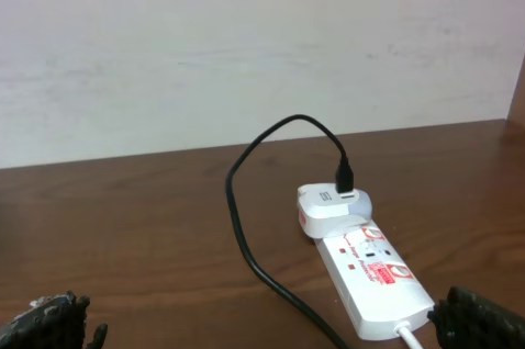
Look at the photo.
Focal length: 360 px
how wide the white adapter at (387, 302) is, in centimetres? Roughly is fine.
7
